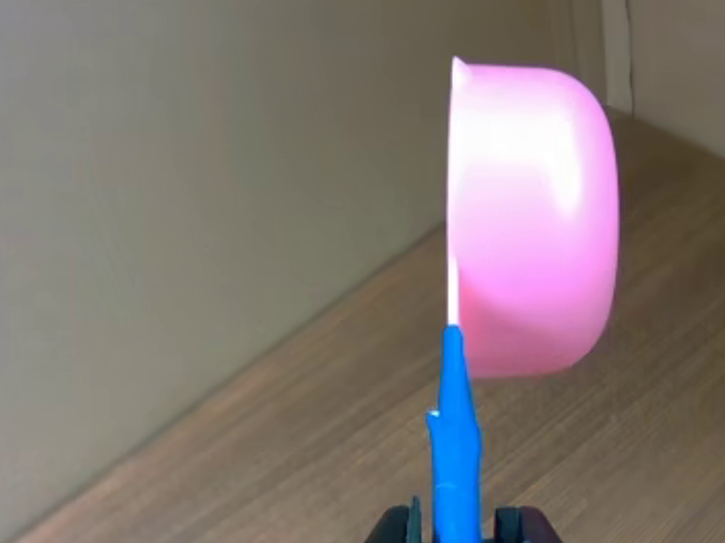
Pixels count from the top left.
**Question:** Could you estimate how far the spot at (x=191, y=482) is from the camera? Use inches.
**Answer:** 21.4 inches

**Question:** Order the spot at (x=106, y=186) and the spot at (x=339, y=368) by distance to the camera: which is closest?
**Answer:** the spot at (x=106, y=186)

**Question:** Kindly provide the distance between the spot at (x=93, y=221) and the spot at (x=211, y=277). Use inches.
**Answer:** 3.9 inches

